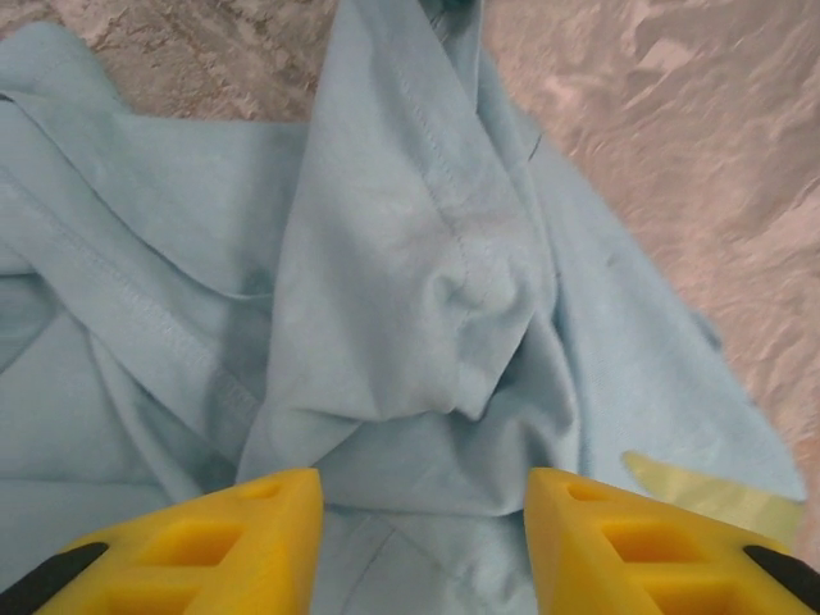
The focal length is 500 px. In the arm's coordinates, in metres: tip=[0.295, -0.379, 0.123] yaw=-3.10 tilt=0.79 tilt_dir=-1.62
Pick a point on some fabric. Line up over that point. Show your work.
Fabric: at (382, 294)
Spot straight below the gripper: (409, 493)
Offset right in the picture ~ -0.008 m
Offset up in the picture ~ 0.048 m
Picture right, in the arm's axes = (cos(yaw), sin(yaw)) = (cos(-3.10), sin(-3.10)) = (-0.999, -0.042)
Picture up, in the arm's axes = (-sin(yaw), cos(yaw)) = (0.042, -0.999)
Move = offset right * picture right + offset up * picture up = -0.008 * (-0.999, -0.042) + 0.048 * (0.042, -0.999) = (0.010, -0.048) m
Target = tip + move = (0.295, -0.379) + (0.010, -0.048) = (0.305, -0.427) m
Distance to move = sqrt(0.010**2 + (-0.048)**2) = 0.049 m
Lined up before the move (within 0.02 m)? 0.049 >= 0.02, so no
